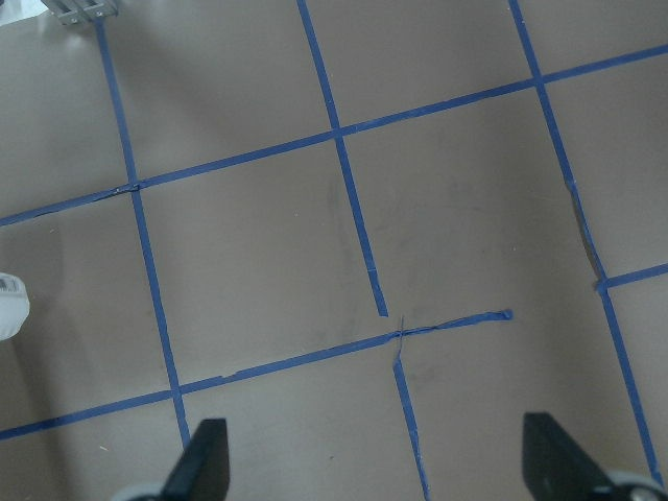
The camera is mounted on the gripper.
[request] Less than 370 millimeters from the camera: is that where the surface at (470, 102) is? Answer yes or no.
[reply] no
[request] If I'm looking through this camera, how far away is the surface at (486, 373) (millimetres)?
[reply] 527 millimeters
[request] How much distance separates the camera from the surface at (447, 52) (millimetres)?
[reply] 556 millimeters
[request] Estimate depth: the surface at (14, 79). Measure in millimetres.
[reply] 574 millimeters
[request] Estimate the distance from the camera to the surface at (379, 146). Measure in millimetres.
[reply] 551 millimeters
